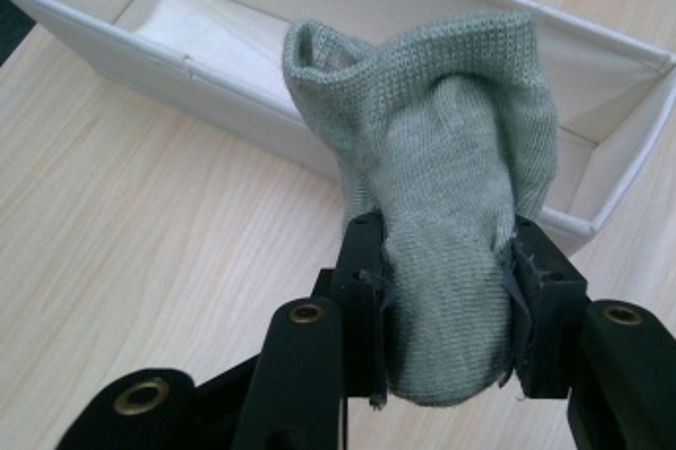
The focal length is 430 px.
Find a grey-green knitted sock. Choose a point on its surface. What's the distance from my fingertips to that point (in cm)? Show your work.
Where the fingertips would meet: pixel (439, 254), depth ≈ 11.4 cm
Grey-green knitted sock: pixel (439, 187), depth ≈ 9.5 cm
Ahead = object depth − fingertip depth = 9.5 − 11.4 = -1.9 cm
Right of the fingertips ≈ -0.2 cm
Down from the fingertips ≈ -1.6 cm
Total distance = √(ahead² + right² + down²) = √((-1.9)² + (-0.2)² + (-1.6)²) = 2.5 cm
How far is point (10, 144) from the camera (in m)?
0.34
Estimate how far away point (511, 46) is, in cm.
8.9
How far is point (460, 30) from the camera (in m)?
0.09
